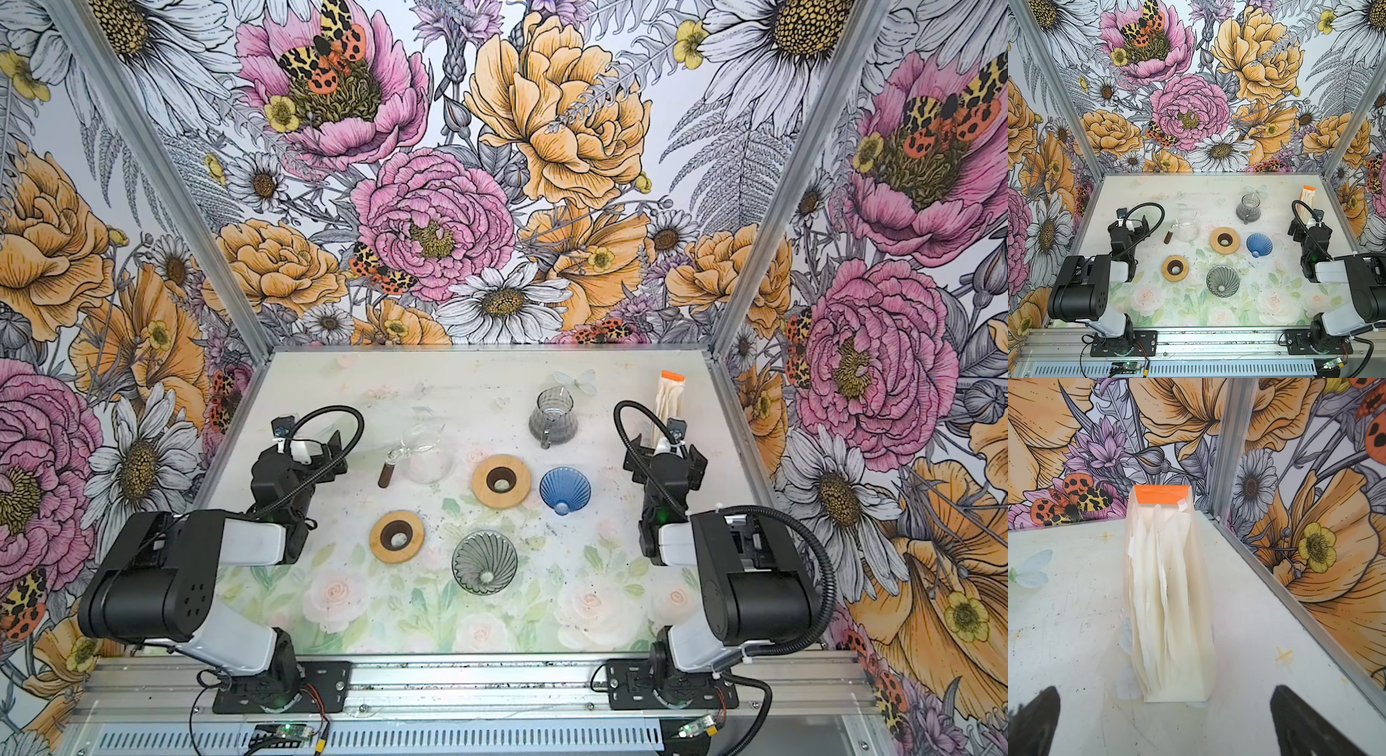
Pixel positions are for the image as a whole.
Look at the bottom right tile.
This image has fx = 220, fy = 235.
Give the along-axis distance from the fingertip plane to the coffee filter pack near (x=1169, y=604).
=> Roughly 7.0 cm
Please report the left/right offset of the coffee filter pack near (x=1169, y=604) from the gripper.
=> Right 0.4 cm
